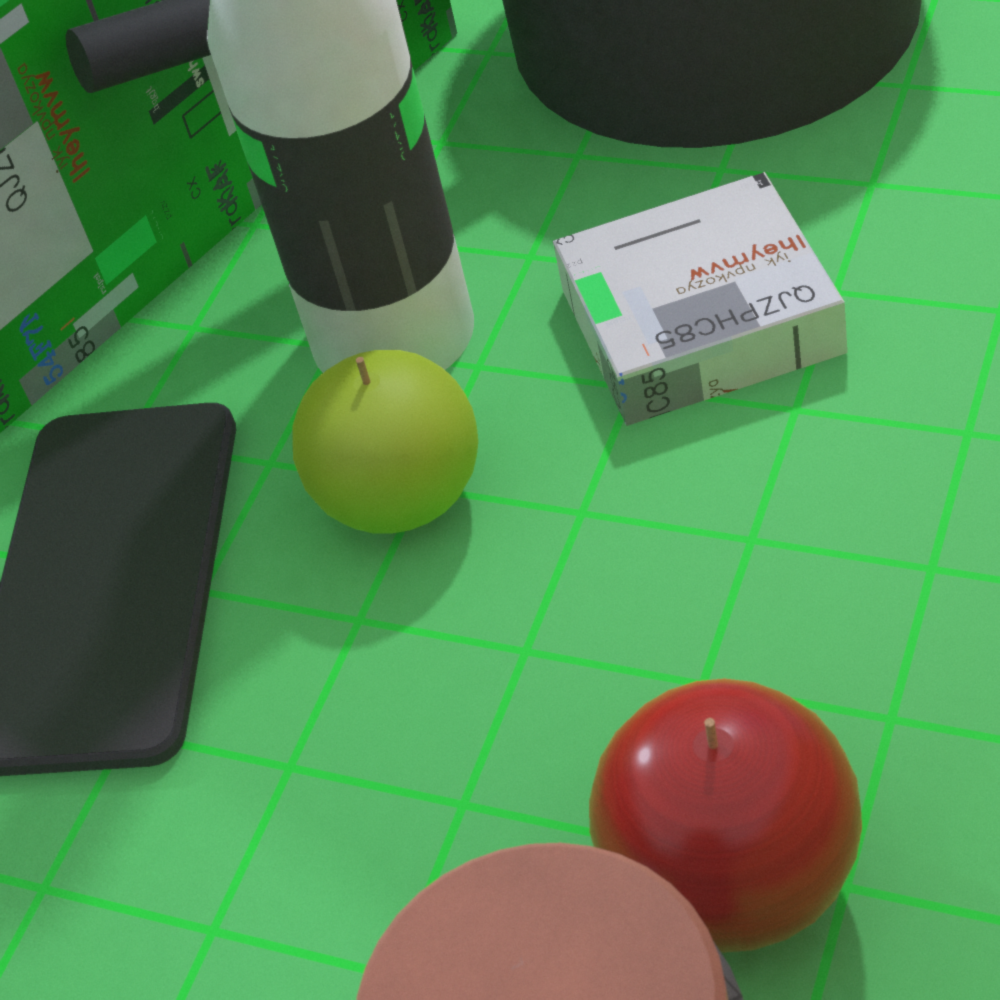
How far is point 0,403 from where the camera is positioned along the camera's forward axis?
72.9cm

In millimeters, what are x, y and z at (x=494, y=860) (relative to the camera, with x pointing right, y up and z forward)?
(-1, -73, 414)

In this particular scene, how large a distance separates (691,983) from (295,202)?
341 millimetres

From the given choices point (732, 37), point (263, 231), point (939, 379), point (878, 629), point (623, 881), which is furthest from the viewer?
point (263, 231)

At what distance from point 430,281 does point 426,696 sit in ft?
0.487

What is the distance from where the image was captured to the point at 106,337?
0.757m

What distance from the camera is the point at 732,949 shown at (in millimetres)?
529

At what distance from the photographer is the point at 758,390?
0.687 meters

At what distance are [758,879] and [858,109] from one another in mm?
365

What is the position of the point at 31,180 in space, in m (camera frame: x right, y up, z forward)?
(-0.161, 0.110, 0.698)

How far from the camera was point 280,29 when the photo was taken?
0.607m

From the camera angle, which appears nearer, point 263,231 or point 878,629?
point 878,629

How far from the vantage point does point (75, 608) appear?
66.4 centimetres

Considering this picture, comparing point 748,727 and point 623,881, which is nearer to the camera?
point 623,881

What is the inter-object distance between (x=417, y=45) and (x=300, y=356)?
0.167 m

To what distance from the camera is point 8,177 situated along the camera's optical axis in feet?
2.264

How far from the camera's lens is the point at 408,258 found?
2.220 ft

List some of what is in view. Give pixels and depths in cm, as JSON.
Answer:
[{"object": "phone", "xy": [110, 587], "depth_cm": 66.7}]
